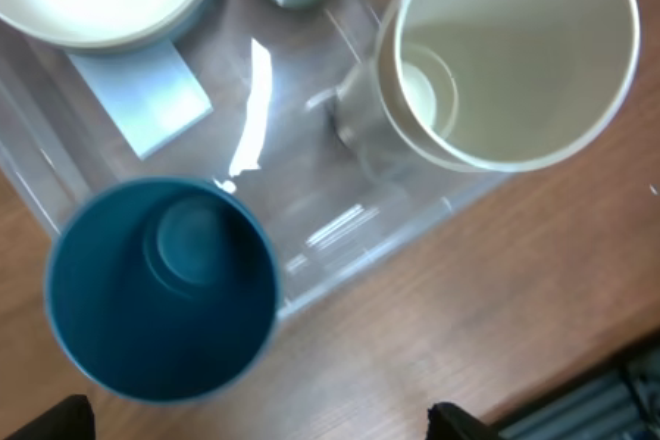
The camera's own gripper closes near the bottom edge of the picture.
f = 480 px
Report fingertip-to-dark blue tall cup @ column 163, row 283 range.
28.3 cm.
